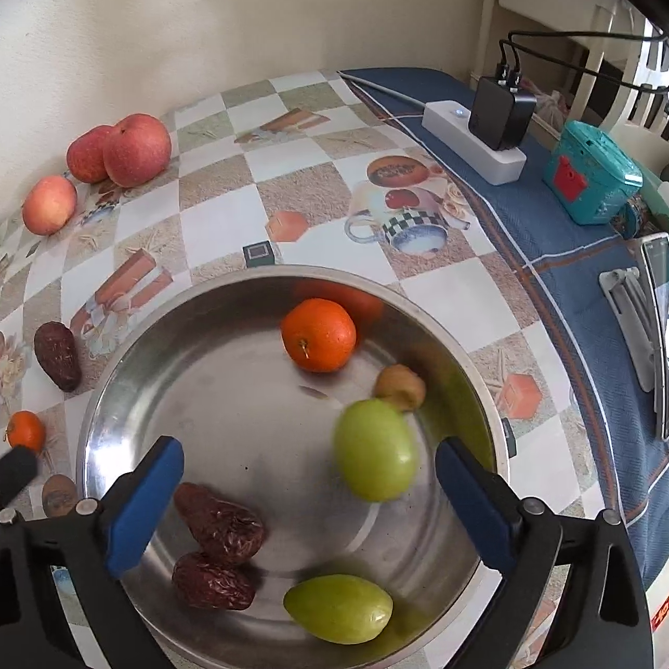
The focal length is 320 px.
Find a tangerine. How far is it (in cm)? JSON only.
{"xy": [318, 332], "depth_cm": 16.1}
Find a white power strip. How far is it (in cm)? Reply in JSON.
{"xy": [445, 118], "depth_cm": 23.7}
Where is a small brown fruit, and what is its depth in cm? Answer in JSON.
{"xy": [399, 386], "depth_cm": 16.2}
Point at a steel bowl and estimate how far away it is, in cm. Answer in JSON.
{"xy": [206, 374], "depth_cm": 19.4}
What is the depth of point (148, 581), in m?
0.137
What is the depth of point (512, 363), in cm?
17.6
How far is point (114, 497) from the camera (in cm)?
7.0
